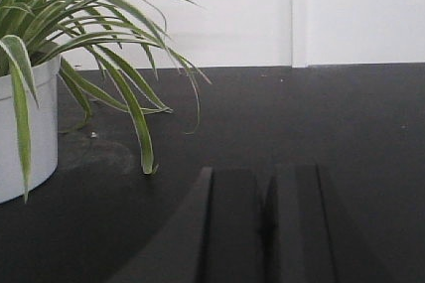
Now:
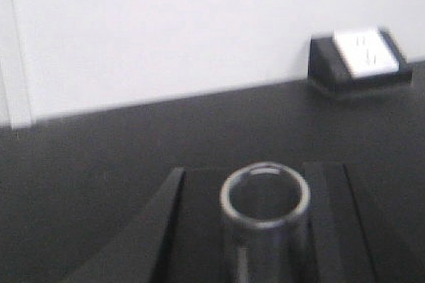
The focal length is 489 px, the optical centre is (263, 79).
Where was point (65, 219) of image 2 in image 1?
[340, 116]
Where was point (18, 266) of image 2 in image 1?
[315, 132]
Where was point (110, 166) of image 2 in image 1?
[367, 94]
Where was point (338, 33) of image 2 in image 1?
out of view
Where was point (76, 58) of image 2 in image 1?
[342, 21]
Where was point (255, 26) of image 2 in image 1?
out of view
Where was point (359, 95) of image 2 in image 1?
out of view
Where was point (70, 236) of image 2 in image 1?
[345, 124]
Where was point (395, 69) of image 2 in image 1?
out of view
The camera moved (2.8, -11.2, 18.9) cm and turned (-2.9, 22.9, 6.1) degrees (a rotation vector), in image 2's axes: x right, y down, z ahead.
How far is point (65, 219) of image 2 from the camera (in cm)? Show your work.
In image 1: (340, 116)
Lens distortion: small
With the camera's turn undone = (340, 116) rotated by (2.9, -22.9, -6.1) degrees = (144, 93)
Parallax in y = 93 - 219 = -126 px
Pixels from centre = 93 - 79 = 14 px
Depth = (focal length * move down - pixels from centre * move ahead) / parallax = (489 * (-11.2) - 14 * 18.9) / (-126) = (-5476.8 - 264.6) / (-126) = -5741.4 / (-126) = 45.6 cm
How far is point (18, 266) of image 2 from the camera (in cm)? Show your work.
In image 1: (315, 132)
Lens distortion: small
With the camera's turn undone = (315, 132) rotated by (2.9, -22.9, -6.1) degrees = (120, 113)
Parallax in y = 113 - 266 = -153 px
Pixels from centre = 113 - 79 = 34 px
Depth = (focal length * move down - pixels from centre * move ahead) / parallax = (489 * (-11.2) - 34 * 18.9) / (-153) = (-5476.8 - 642.6) / (-153) = -6119.4 / (-153) = 40.0 cm
